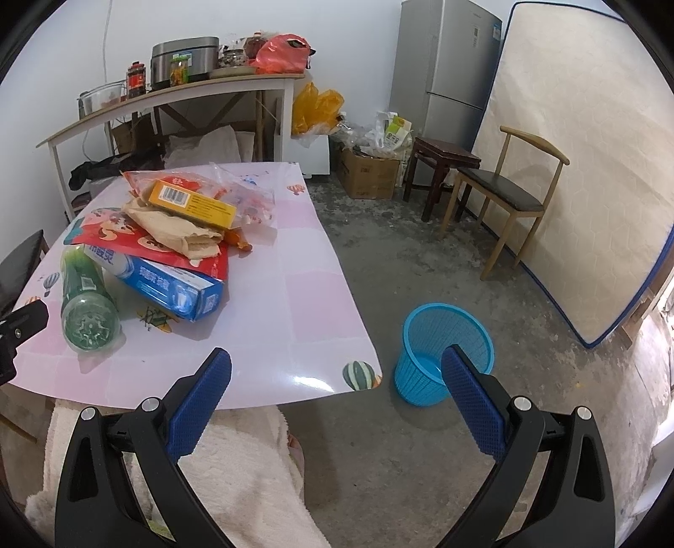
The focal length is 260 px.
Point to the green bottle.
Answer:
(86, 299)

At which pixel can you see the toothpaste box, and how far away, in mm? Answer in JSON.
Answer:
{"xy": [172, 287], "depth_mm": 203}

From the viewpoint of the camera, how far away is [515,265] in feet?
3.86

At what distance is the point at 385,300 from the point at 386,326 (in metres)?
0.12

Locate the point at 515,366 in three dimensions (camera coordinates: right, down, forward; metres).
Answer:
(0.670, 0.319, 0.745)

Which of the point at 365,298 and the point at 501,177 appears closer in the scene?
the point at 365,298

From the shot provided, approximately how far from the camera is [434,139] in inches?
54.55

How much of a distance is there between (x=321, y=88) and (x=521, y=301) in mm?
2029

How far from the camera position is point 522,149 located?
3.540 ft

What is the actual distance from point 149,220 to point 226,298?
0.417ft

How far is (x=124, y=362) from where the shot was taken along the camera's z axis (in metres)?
0.18

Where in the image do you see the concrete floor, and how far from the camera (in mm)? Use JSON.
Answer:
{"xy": [421, 261], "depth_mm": 1141}

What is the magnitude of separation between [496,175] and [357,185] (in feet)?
2.70

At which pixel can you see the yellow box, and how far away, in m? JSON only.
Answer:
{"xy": [194, 205], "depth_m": 0.273}

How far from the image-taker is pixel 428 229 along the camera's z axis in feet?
4.51

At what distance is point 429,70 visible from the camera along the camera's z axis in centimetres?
121.8

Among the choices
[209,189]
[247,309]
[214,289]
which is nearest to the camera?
[214,289]

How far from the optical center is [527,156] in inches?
41.64

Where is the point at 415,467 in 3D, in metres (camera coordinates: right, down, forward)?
(0.210, 0.482, 0.512)

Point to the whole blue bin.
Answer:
(442, 354)

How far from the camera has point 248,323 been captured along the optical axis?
0.24 meters
